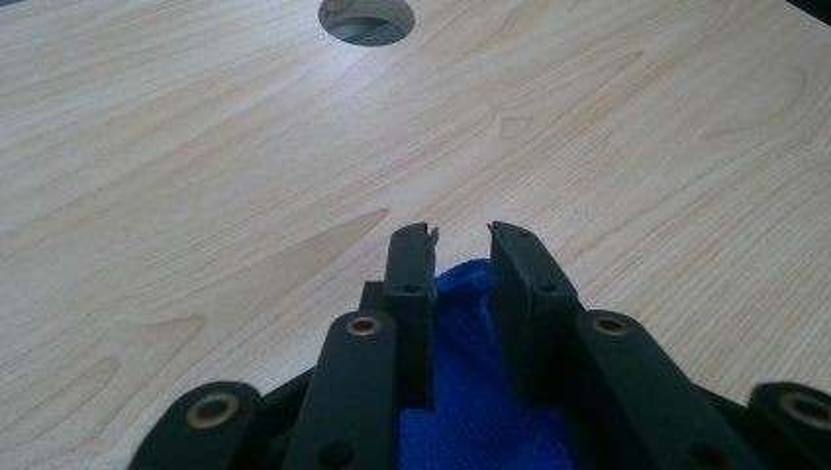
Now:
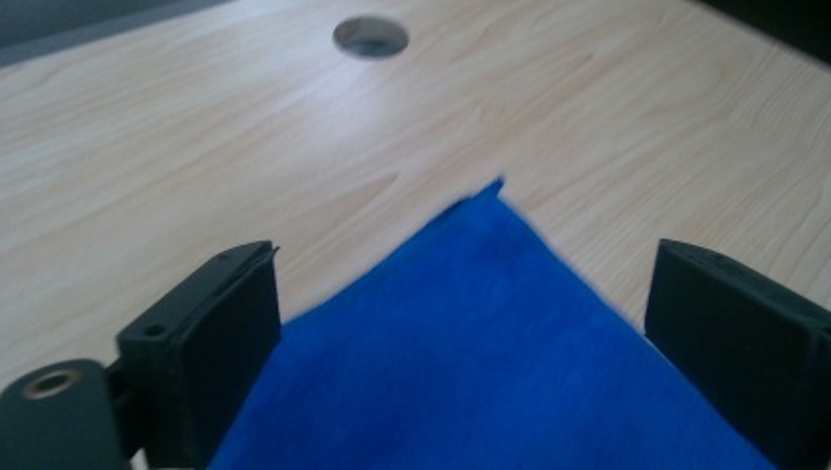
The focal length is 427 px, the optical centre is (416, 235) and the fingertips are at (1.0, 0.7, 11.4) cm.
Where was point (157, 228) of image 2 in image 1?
[55, 277]
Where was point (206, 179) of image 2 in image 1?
[132, 206]
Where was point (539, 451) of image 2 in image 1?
out of view
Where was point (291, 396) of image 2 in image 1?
out of view
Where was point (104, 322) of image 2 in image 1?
out of view
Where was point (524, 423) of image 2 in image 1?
out of view
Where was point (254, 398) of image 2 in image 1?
out of view
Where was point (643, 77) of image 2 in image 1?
[706, 84]
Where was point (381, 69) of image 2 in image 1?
[377, 60]
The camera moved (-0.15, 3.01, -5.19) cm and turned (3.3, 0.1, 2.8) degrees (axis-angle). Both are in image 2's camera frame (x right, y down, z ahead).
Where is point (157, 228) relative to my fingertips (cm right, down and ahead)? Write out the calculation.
Same point in image 1: (55, 277)
Lens distortion: small
Corrected for the turn = (55, 277) rotated by (-3.3, -0.1, -2.8) degrees = (54, 320)
Parallax in x = 54 − 157 = -103 px
Pixels from centre = 54 − 416 = -362 px
Depth = (focal length × move right − pixels from centre × move ahead) ÷ parallax = (427 × (-0.15) − (-362) × (-5.19)) ÷ (-103) = (-64.05 − 1878.78) ÷ (-103) = -1942.83 ÷ (-103) = 18.9 cm
Right of the camera = (x − centre x) × depth ÷ focal length = (157 − 416) × 18.9 ÷ 427 = -11.5 cm
Down from the camera = (y − centre y) × depth ÷ focal length = (228 − 235) × 18.9 ÷ 427 = -0.3 cm
From the fingertips = (right, down, depth) − fingertips = (-11.5, -0.3, 18.9) − (1.0, 0.7, 11.4) = (-12.5, -1.0, 7.5) cm
Between the fingers? no
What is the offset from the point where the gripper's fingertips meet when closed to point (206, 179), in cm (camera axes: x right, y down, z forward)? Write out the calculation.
Same point in image 1: (132, 206)
Lens distortion: small
Corrected for the turn = (132, 206) rotated by (-3.3, -0.1, -2.8) degrees = (131, 245)
Parallax in x = 131 − 206 = -75 px
Pixels from centre = 131 − 416 = -285 px
Depth = (focal length × move right − pixels from centre × move ahead) ÷ parallax = (427 × (-0.15) − (-285) × (-5.19)) ÷ (-75) = (-64.05 − 1479.15) ÷ (-75) = -1543.2 ÷ (-75) = 20.6 cm
Right of the camera = (x − centre x) × depth ÷ focal length = (206 − 416) × 20.6 ÷ 427 = -10.1 cm
Down from the camera = (y − centre y) × depth ÷ focal length = (179 − 235) × 20.6 ÷ 427 = -2.7 cm
From the fingertips = (right, down, depth) − fingertips = (-10.1, -2.7, 20.6) − (1.0, 0.7, 11.4) = (-11.1, -3.4, 9.2) cm
Between the fingers? no
